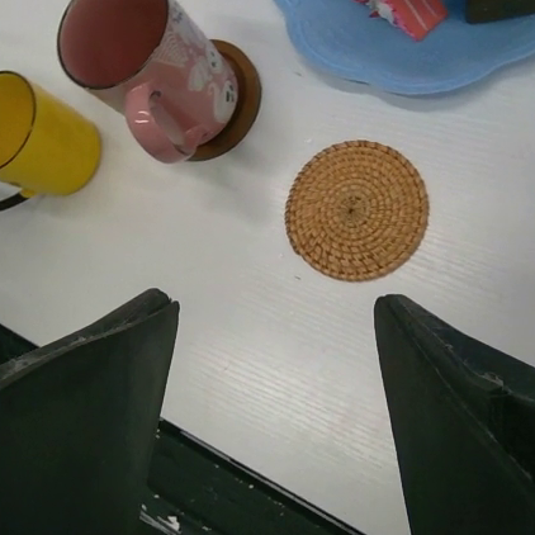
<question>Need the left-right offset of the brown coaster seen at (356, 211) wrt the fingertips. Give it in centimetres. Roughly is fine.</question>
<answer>From here, 6 cm to the right.</answer>
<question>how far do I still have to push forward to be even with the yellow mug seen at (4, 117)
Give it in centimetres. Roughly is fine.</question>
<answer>Roughly 27 cm ahead of the tips.</answer>
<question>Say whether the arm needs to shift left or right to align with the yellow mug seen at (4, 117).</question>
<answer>Hmm, left.</answer>
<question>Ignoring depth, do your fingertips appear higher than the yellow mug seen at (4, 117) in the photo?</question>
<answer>No.</answer>
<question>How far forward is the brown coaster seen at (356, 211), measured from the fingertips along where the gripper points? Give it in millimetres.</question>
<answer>The brown coaster seen at (356, 211) is 174 mm ahead.</answer>
